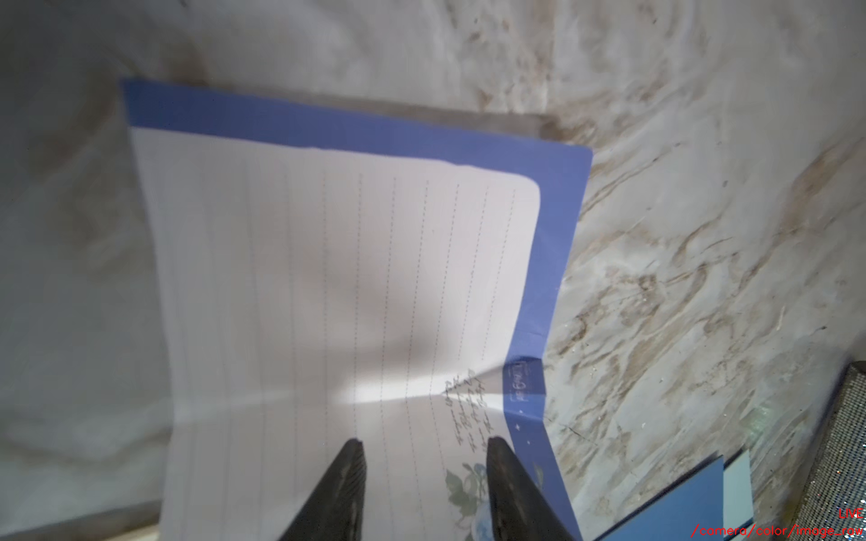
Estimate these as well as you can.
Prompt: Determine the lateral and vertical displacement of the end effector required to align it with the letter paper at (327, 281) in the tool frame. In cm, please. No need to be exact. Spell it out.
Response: Left by three centimetres, then up by five centimetres

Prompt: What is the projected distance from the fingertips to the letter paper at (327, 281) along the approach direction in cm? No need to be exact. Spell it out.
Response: Two centimetres

